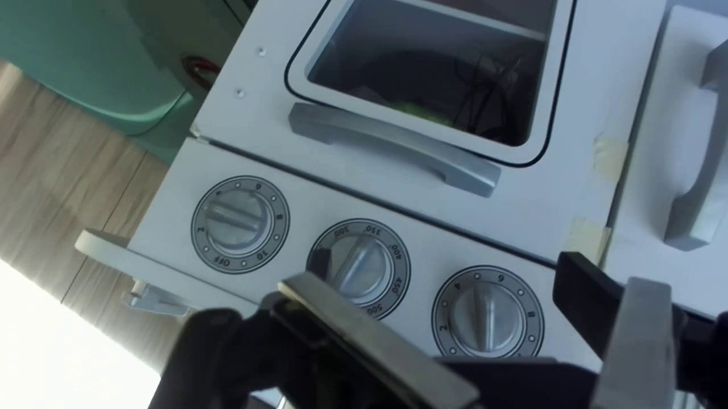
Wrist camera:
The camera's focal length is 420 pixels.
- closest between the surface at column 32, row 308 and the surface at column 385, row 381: surface at column 385, row 381
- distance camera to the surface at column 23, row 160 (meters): 1.250
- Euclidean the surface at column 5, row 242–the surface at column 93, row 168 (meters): 0.305
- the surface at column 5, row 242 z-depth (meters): 1.177
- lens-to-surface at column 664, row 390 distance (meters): 0.074
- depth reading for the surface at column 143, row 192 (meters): 1.202
